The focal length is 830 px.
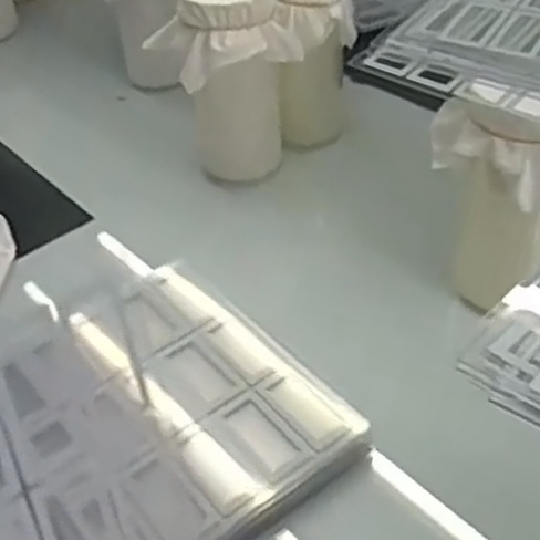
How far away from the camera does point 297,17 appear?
87.4cm

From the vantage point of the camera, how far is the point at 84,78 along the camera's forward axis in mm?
1154

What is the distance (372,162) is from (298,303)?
199mm

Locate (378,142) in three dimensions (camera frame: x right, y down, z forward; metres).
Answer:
(0.135, -0.158, 1.025)

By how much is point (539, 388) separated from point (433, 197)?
2.258 ft

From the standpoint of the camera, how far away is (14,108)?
1.13 meters

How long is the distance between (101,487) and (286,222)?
0.49m

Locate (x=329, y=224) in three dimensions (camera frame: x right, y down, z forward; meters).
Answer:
(0.074, -0.058, 1.045)

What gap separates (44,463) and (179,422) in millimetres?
106

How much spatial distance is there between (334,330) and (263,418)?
0.41m

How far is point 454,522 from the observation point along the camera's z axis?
3.653ft

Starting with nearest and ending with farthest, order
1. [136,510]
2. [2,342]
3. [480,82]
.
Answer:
1. [136,510]
2. [480,82]
3. [2,342]

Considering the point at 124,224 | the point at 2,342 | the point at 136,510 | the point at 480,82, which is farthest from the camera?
the point at 124,224

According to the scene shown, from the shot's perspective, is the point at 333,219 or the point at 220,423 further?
the point at 333,219

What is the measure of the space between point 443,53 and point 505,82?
0.211 feet

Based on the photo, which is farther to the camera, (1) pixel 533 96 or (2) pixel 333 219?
(2) pixel 333 219

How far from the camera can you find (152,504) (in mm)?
607

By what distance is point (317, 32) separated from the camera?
89.2cm

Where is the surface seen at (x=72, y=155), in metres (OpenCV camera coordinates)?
(-0.249, -0.144, 1.040)

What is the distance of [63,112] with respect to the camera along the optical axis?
110.2 cm

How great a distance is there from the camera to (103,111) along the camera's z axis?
110.3 centimetres

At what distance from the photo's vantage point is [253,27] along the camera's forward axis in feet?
2.71

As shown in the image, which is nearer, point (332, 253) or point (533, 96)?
point (533, 96)
